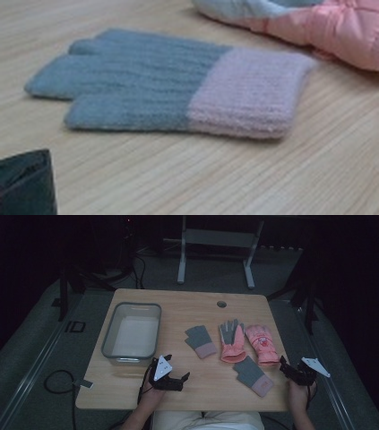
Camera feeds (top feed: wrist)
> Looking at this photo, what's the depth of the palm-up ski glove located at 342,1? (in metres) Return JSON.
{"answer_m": 0.270}
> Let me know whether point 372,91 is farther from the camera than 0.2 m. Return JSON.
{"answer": true}
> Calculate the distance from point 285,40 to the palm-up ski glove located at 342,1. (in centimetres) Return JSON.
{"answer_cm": 5.2}
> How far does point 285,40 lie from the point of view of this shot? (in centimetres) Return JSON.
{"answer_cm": 31.1}
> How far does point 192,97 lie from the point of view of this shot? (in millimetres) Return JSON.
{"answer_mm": 229}
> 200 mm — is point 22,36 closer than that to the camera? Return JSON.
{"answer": false}
